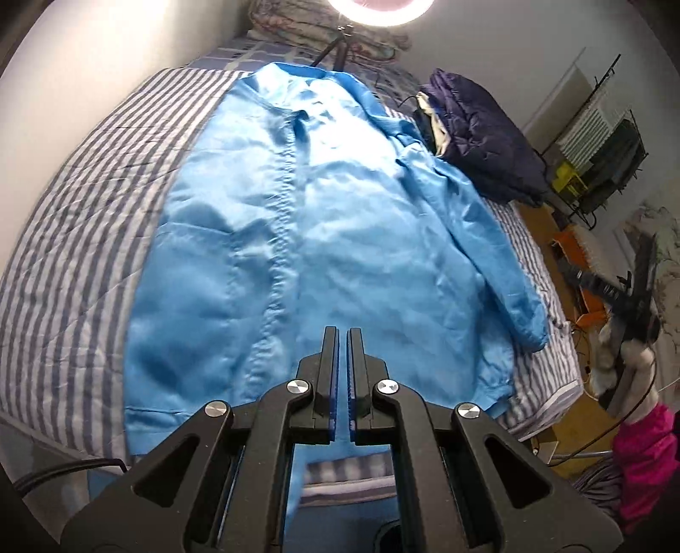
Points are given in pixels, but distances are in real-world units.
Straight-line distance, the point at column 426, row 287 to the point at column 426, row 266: 3.0 centimetres.
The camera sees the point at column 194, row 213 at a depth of 23.0 centimetres.
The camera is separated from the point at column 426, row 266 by 31.2 centimetres.
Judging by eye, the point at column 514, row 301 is 33.2 centimetres from the camera.
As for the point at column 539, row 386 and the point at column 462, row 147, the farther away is the point at column 462, row 147.
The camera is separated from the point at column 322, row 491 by 15.6 centimetres.
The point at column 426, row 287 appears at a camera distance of 29.5 centimetres.
